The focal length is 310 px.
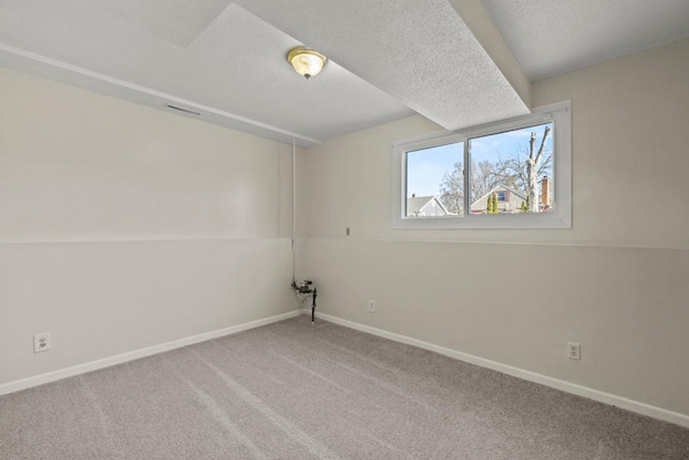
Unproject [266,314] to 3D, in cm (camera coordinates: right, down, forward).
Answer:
(-103, 111, 407)

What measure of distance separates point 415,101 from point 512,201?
132cm

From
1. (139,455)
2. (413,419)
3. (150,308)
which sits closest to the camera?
(139,455)

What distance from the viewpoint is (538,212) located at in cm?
262

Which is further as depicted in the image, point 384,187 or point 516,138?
point 384,187

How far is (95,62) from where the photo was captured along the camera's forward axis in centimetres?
232

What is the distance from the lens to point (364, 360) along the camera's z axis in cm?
291

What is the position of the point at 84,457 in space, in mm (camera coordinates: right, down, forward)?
(-1392, 1217, 1651)

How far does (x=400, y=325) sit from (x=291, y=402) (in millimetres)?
1588

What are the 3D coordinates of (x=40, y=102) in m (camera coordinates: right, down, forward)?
(-2.47, -1.04, 2.51)

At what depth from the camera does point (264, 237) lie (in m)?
4.16

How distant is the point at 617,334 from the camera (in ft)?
7.11

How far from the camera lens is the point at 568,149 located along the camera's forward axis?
244 centimetres

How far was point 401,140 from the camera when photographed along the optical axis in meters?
3.51

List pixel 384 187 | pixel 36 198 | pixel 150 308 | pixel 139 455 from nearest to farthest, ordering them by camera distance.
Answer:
pixel 139 455 < pixel 36 198 < pixel 150 308 < pixel 384 187

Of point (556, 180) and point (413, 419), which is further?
point (556, 180)

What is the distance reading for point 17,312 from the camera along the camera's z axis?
235cm

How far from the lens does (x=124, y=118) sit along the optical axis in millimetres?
2943

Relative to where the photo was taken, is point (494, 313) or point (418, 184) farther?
point (418, 184)

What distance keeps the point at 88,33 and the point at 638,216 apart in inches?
153

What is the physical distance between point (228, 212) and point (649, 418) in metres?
4.12

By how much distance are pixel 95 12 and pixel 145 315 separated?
8.12 ft

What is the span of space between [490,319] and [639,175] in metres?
1.53
